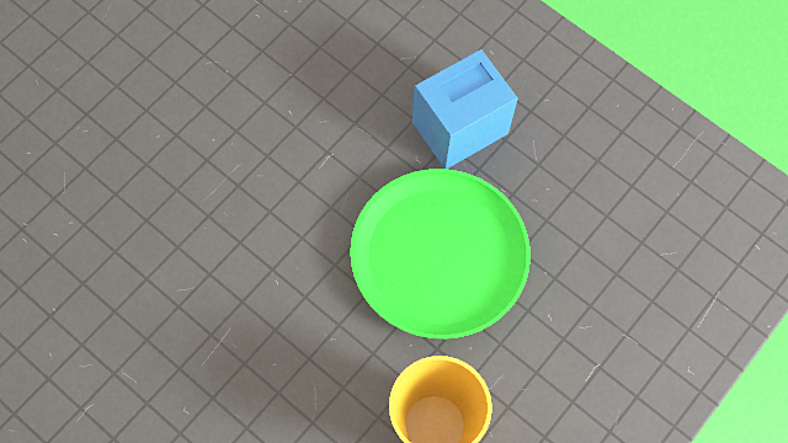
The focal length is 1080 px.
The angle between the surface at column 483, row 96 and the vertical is 89 deg.
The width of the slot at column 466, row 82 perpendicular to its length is 1.9 cm.
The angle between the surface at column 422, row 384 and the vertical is 8 deg.
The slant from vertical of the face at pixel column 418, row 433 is 90 deg.
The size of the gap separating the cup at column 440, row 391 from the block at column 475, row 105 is 18.0 cm.
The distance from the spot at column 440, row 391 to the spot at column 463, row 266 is 10.8 cm.
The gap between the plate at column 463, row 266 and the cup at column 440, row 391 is 3.8 cm.
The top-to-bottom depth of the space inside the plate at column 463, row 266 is 1.1 cm.
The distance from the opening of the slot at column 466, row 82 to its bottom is 0.3 cm.
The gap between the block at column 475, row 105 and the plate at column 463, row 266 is 0.6 cm.
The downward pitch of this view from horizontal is 69 deg.
